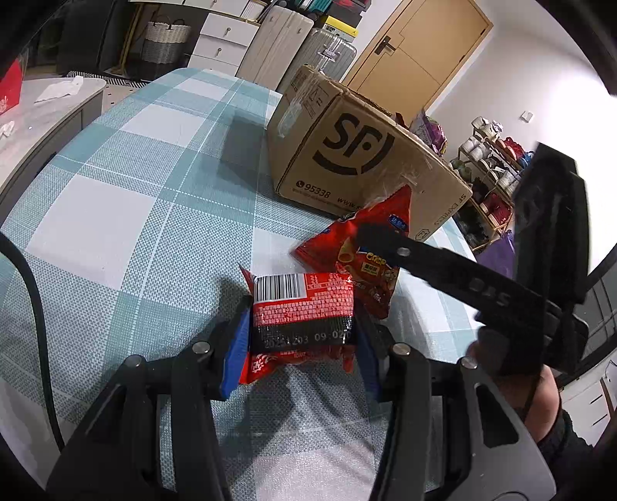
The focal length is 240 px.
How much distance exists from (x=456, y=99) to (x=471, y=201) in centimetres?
163.0

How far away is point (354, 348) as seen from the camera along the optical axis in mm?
102

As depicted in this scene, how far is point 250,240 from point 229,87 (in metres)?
0.332

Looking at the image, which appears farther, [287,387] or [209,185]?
[209,185]

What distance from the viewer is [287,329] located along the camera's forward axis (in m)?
0.101

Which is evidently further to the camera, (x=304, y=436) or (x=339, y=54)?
(x=339, y=54)

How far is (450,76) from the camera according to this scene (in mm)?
1915

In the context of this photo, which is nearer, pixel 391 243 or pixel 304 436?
pixel 304 436

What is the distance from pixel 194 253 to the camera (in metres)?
0.129

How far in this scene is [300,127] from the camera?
0.540 ft

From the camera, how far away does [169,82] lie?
25.1 centimetres

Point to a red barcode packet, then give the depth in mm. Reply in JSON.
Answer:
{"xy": [303, 312], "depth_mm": 104}

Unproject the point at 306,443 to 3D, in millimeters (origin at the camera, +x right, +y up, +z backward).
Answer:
(1, -103, -90)

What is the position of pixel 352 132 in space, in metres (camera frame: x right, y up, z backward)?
(0.033, 0.077, -0.149)

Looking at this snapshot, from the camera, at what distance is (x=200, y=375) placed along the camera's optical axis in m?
0.063

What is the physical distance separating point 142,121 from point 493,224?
1.801 metres

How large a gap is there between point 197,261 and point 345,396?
0.387ft

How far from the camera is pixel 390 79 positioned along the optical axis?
78.62 inches
